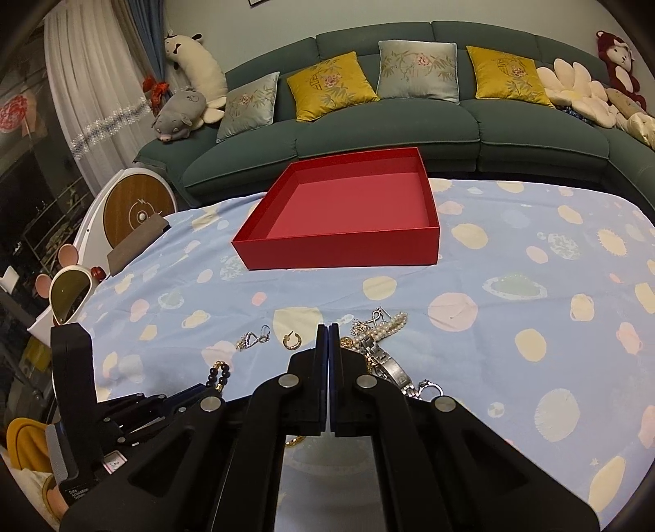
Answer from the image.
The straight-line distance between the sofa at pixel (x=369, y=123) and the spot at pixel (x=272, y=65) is 99.0 cm.
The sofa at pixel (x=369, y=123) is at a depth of 83.0 cm.
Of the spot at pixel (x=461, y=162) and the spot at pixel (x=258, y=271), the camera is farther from the spot at pixel (x=461, y=162).
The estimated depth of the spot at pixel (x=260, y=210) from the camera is 35.6 cm.
